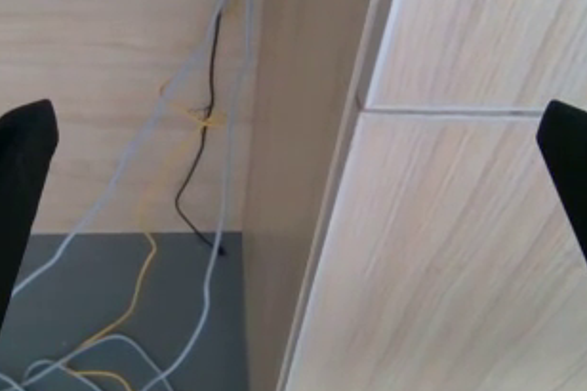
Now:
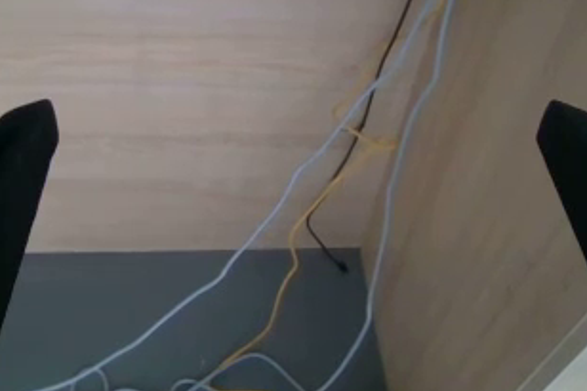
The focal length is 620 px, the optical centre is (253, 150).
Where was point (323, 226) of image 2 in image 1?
[191, 209]
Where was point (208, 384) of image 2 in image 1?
[65, 365]
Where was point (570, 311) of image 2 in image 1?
[294, 284]
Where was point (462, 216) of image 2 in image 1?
[266, 193]
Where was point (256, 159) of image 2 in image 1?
[112, 139]
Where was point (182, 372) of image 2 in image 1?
[40, 353]
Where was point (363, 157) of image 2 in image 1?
[219, 138]
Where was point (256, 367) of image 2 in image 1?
[117, 348]
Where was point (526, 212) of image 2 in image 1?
[284, 185]
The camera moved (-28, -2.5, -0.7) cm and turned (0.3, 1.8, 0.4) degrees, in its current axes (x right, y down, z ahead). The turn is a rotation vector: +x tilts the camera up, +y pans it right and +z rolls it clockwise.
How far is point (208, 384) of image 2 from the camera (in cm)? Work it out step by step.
Same point in image 1: (65, 365)
Lens distortion: small
Corrected for the turn = (65, 365) rotated by (-0.3, -1.8, -0.4) degrees = (45, 372)
Shift in x = 45 - 208 = -163 px
Pixels from centre = 45 - 253 = -208 px
Depth = (focal length × move right - pixels from centre × move ahead) / shift = (620 × (-28) - (-208) × (-0.7)) / (-163) = (-17360 - 145.6) / (-163) = -17505.6 / (-163) = 107.4 cm
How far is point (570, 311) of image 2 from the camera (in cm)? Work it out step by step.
Same point in image 1: (294, 284)
Lens distortion: small
Corrected for the turn = (294, 284) rotated by (-0.3, -1.8, -0.4) degrees = (275, 287)
Shift in x = 275 - 570 = -295 px
Pixels from centre = 275 - 253 = 22 px
Depth = (focal length × move right - pixels from centre × move ahead) / shift = (620 × (-28) - 22 × (-0.7)) / (-295) = (-17360 - (-15.4)) / (-295) = -17344.6 / (-295) = 58.8 cm
